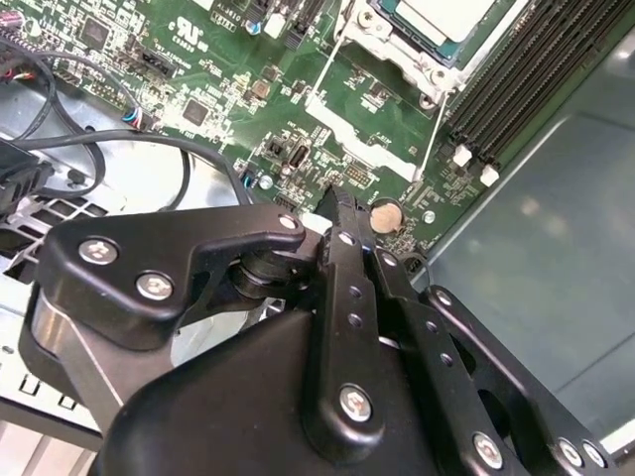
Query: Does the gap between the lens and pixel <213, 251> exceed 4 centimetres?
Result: Yes
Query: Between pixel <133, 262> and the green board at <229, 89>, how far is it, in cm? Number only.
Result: 15.8
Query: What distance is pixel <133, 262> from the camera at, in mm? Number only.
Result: 71
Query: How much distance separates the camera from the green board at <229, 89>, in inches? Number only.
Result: 8.1
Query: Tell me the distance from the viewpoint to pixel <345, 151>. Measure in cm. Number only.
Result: 22.2
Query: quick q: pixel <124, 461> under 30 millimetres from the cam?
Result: No
